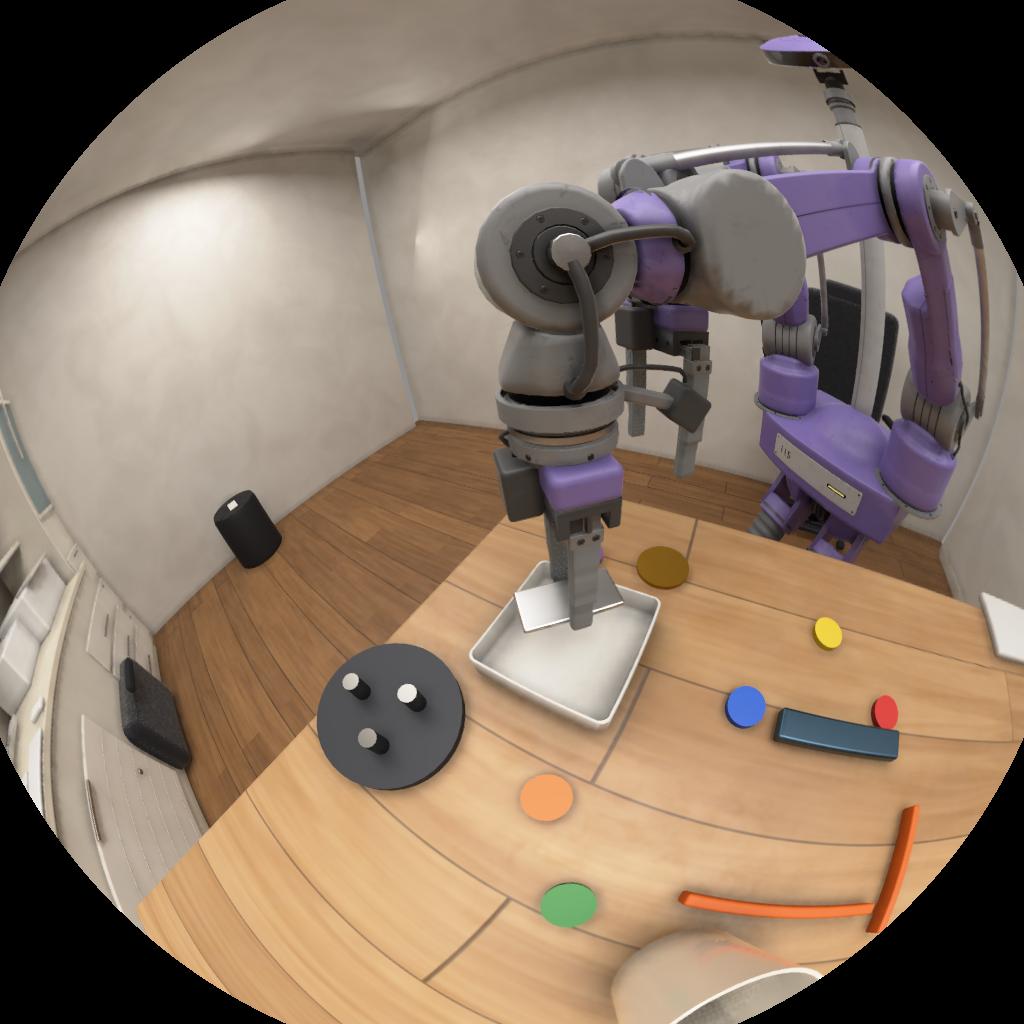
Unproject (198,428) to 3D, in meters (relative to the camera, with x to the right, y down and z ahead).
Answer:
(-1.944, -0.518, 1.403)

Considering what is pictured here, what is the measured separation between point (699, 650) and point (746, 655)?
0.057 metres

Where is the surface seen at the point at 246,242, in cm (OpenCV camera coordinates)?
(-171.8, -174.4, 118.1)

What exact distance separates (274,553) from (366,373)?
1547mm

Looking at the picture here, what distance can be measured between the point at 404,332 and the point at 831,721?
3188 millimetres

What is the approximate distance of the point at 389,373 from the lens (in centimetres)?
257.0

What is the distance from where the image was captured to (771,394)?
54.2 cm

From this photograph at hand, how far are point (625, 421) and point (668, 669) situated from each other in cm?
193.2

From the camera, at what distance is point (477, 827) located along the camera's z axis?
0.197 m

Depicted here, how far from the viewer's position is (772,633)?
0.288 m

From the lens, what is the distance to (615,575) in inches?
15.91

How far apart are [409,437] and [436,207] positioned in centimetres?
191.9

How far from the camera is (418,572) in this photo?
1.502m

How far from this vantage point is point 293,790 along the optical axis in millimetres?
214

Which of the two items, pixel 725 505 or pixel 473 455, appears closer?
pixel 725 505

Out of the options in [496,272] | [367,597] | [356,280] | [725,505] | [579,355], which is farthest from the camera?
[356,280]

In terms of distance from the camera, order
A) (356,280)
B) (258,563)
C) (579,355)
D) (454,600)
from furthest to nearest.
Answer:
(356,280) → (258,563) → (454,600) → (579,355)

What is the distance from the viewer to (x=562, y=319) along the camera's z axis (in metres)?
0.120

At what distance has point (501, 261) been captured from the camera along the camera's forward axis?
0.338 feet

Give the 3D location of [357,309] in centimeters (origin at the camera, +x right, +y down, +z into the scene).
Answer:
(-120.3, -157.7, 210.7)

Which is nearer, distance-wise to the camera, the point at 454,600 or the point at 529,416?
the point at 529,416

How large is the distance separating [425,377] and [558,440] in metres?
2.918
